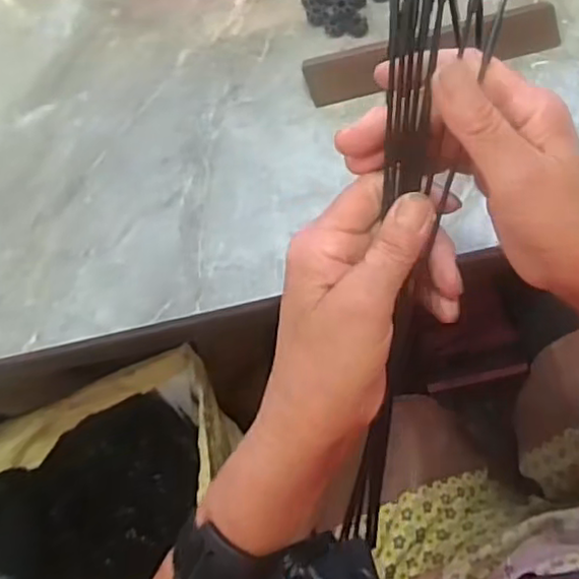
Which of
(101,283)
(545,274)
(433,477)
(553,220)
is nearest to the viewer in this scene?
(553,220)

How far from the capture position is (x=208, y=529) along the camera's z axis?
1.143 feet

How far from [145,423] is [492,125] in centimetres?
62.0

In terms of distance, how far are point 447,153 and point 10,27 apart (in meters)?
0.522

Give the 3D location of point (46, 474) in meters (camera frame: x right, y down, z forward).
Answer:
(-0.228, 0.169, 0.798)

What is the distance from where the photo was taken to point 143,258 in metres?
0.550

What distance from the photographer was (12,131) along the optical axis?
24.33 inches

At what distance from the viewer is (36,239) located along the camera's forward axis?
1.902 ft

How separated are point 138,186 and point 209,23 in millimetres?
163

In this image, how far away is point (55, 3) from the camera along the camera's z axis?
65.5cm

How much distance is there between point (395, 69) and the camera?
11.53 inches

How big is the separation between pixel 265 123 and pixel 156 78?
0.375 ft

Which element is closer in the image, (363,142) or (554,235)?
(554,235)

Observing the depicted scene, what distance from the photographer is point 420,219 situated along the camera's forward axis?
12.38 inches

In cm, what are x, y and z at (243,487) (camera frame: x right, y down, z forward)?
(-1.5, 8.3, 33.5)

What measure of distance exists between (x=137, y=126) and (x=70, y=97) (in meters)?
0.075

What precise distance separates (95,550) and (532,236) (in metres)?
0.630

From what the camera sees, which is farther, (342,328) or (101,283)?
(101,283)

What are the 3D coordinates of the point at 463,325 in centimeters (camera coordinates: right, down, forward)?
(31.7, 6.3, 118.9)

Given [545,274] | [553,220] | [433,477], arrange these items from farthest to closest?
[433,477] > [545,274] > [553,220]

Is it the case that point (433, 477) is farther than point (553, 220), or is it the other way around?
point (433, 477)

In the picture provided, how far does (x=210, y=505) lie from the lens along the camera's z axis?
350mm

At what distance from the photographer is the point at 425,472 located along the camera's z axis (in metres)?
0.607
